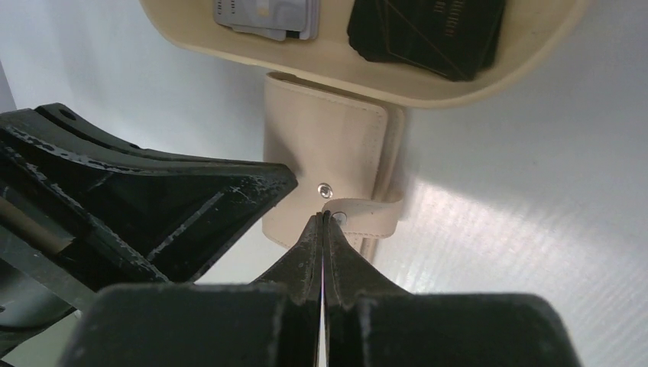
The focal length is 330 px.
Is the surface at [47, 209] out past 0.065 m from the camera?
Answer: Yes
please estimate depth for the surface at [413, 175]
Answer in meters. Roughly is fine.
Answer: Around 0.16 m
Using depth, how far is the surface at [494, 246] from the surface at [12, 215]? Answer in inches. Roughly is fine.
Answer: Around 8 in
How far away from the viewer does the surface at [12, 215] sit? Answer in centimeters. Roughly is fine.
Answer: Around 12 cm
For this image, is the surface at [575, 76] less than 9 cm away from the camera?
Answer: No
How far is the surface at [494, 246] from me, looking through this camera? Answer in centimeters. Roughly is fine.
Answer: Around 15 cm
